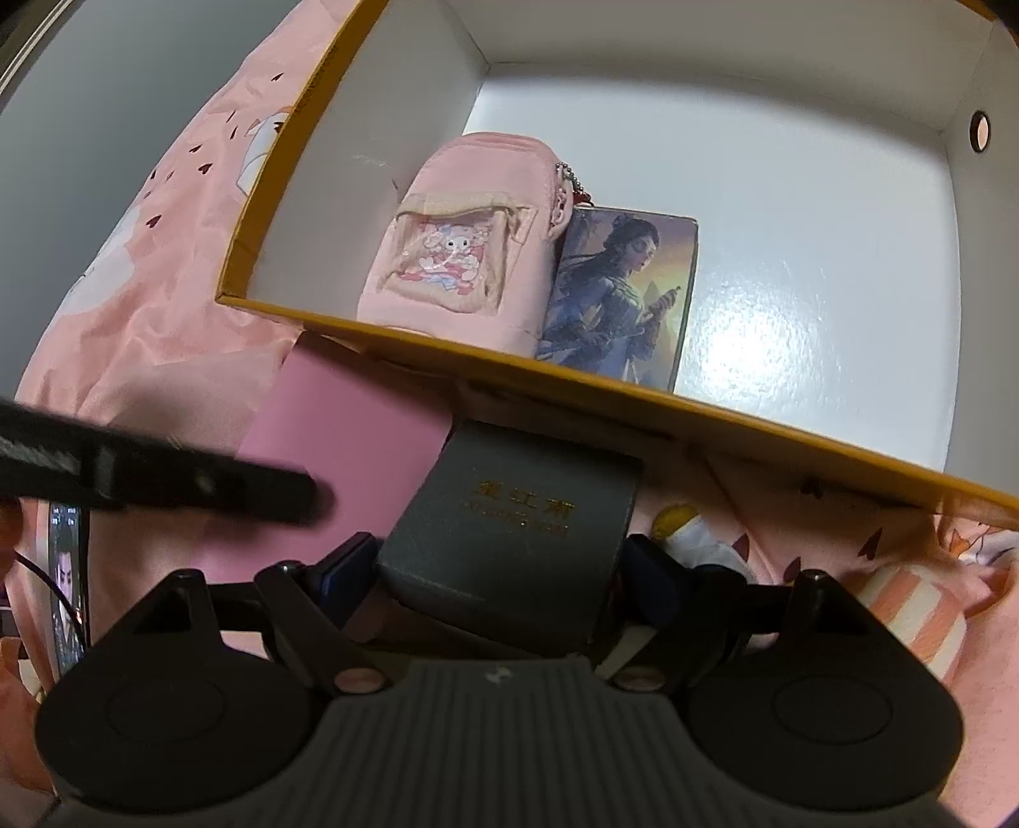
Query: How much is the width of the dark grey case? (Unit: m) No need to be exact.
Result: about 0.06 m
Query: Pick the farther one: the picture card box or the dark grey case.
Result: the picture card box
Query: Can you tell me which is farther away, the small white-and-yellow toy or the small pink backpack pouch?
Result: the small pink backpack pouch
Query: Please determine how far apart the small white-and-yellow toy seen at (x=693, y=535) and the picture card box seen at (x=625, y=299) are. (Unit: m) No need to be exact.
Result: about 0.09 m
